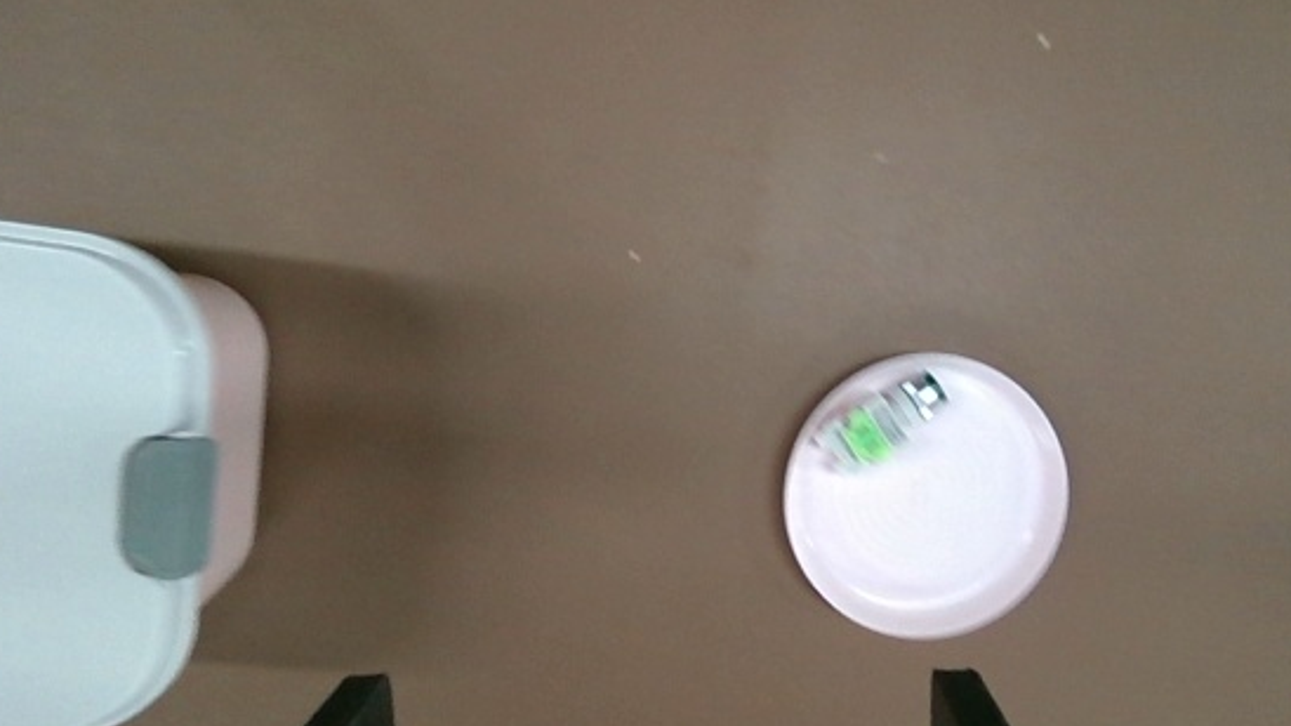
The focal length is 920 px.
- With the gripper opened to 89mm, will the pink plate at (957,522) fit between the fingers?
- No
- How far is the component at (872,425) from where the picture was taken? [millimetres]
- I'd say 566mm.
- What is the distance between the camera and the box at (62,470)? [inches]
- 16.2in or so.
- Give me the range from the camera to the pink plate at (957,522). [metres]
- The depth is 0.604m.
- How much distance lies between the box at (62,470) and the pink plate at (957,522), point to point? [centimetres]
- Approximately 49.9cm.
